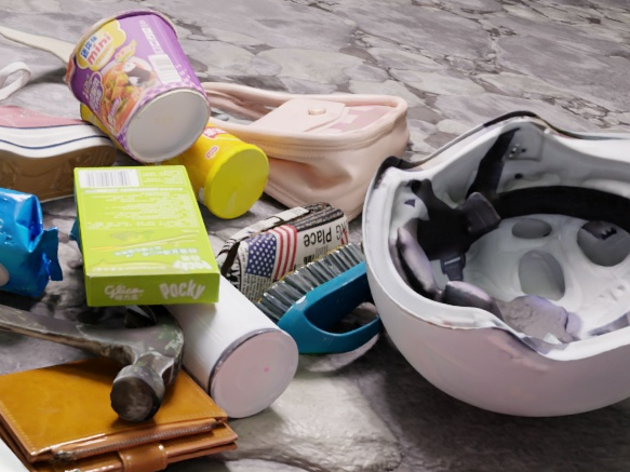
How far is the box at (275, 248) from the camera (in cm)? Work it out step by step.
Edge pixels: (232, 284), (341, 210)
Physical size across the view ~ 10.5 cm
Apparent size = sqrt((341 - 232)**2 + (284 - 210)**2) = 132 px
Focal length ~ 990 px
Depth = focal length * physical size / apparent size = 990 * 10.5 / 132 = 78.8 cm
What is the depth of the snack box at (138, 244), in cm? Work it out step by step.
Edge pixels: (78, 240), (210, 240)
Physical size across the view ~ 9.0 cm
Apparent size = 210 - 78 = 132 px
Depth = focal length * physical size / apparent size = 990 * 9.0 / 132 = 67.5 cm
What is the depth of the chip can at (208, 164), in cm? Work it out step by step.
Edge pixels: (83, 104), (238, 217)
Physical size across the view ~ 18.4 cm
Apparent size = sqrt((238 - 83)**2 + (217 - 104)**2) = 192 px
Depth = focal length * physical size / apparent size = 990 * 18.4 / 192 = 94.9 cm
